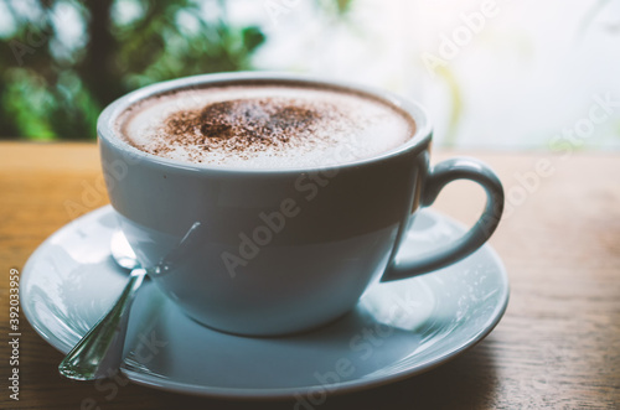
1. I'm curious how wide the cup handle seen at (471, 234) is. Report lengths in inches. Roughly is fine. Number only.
1
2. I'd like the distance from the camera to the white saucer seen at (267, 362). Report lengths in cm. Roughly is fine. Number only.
27
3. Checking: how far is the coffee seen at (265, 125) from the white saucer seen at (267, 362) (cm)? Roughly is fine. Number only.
8
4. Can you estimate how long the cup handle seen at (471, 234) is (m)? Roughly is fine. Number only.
0.04
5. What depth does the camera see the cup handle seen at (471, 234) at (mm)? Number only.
295
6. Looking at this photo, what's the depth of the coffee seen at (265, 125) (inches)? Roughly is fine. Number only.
12
